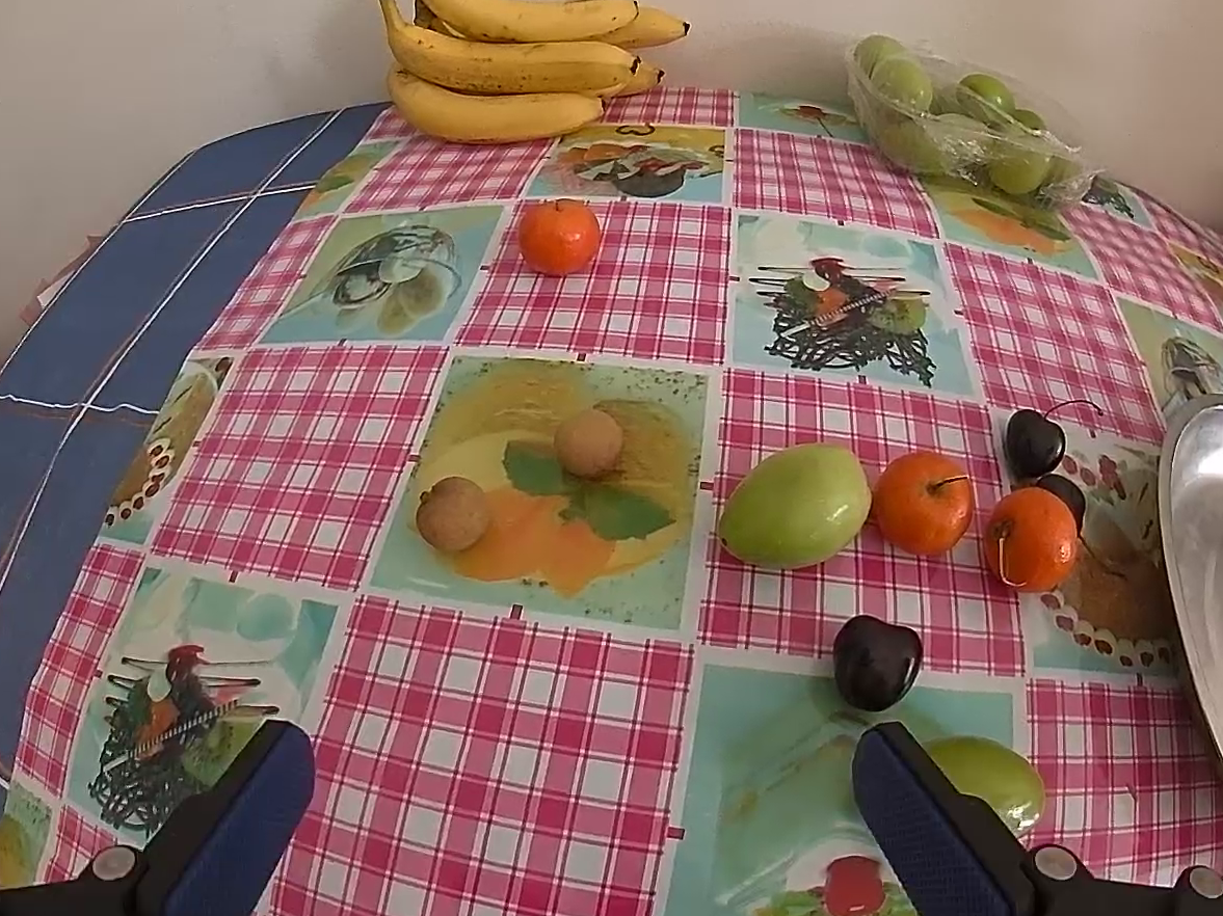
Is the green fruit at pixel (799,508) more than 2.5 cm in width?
yes
